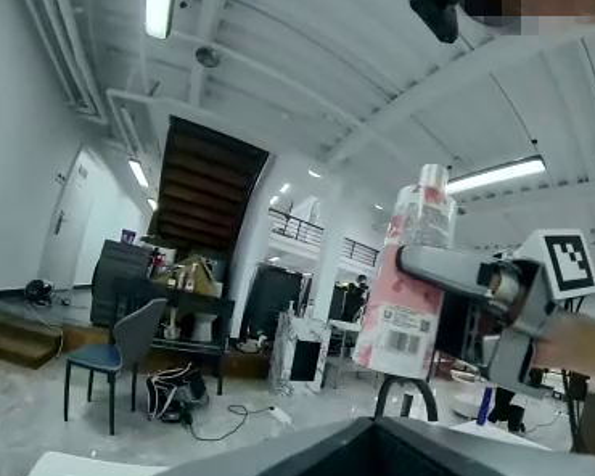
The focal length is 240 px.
Operator: From this vantage point, how far off is pixel x=471, y=137?
Robot: Approximately 2.05 m.
Operator: Need to know the nearer one: pixel x=145, y=317 or pixel x=168, y=217.
Robot: Pixel x=145, y=317.
Operator: What's the depth to pixel x=282, y=409?
Robot: Approximately 1.81 m.
Operator: Which one's further back, pixel x=221, y=378 or pixel x=507, y=306?
Robot: Pixel x=221, y=378.
Operator: How far is pixel x=399, y=163 from where the picture was taken?
Robot: Approximately 2.95 m.
